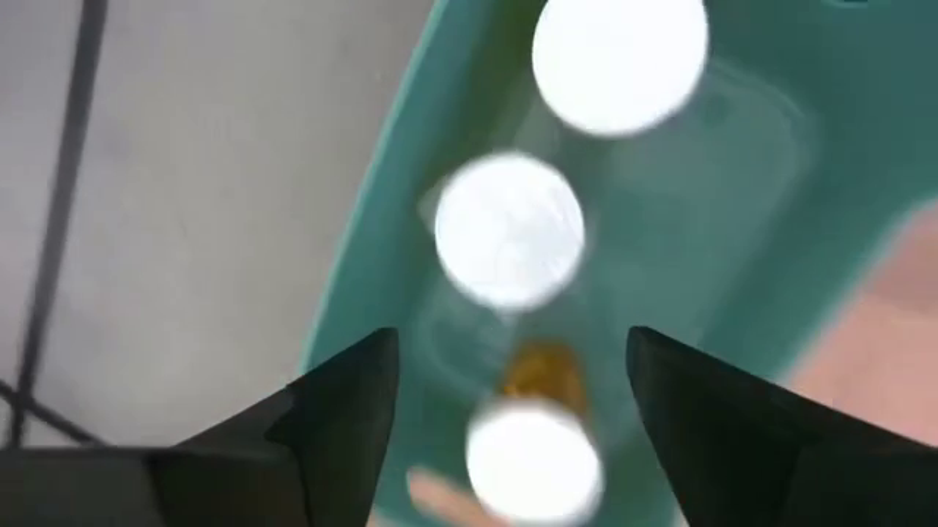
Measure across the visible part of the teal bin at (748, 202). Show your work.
Actual size ≈ 15.9 cm
Edges: (336, 263), (869, 263)
Apparent size = 869 - 336 = 533 px
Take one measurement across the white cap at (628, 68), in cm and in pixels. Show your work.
Actual size ≈ 4.2 cm
Edges: (534, 68), (702, 68)
Apparent size = 702 - 534 = 168 px
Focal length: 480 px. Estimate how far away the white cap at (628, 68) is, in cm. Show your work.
Depth = focal length * actual size / apparent size = 480 * 4.2 / 168 = 12.0 cm
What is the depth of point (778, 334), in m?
0.16
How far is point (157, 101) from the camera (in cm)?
116.3
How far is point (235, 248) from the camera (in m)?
1.21
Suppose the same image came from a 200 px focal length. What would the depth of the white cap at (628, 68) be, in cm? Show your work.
Depth = focal length * actual size / apparent size = 200 * 4.2 / 168 = 5.0 cm
